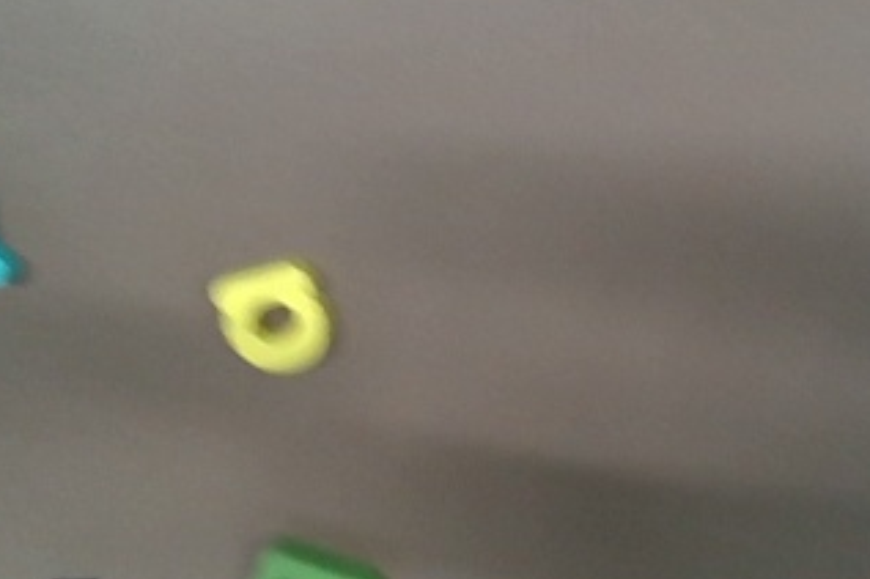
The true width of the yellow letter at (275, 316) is 3 cm.
